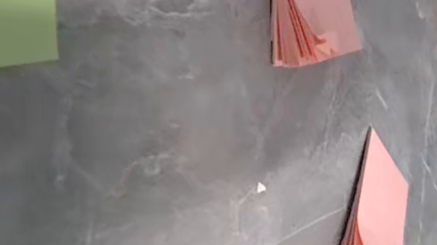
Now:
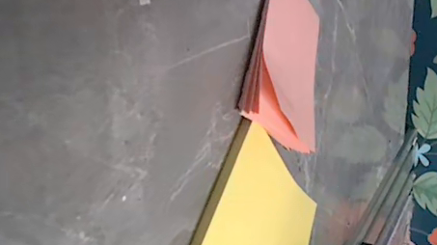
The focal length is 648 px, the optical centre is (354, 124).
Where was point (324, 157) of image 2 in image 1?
out of view
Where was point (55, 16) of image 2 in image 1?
[194, 211]
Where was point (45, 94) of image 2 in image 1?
out of view
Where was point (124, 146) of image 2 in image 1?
out of view
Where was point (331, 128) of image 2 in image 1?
out of view
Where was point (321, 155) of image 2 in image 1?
out of view
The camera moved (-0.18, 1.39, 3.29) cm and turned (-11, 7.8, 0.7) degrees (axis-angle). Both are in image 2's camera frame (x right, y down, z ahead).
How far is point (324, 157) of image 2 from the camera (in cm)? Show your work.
In image 1: out of view, so can't triangulate
Estimated depth: about 42.3 cm
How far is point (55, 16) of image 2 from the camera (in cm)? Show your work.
In image 1: (194, 211)
Lens distortion: small, but non-square pixels can throw off triangulation
Estimated depth: about 17.1 cm
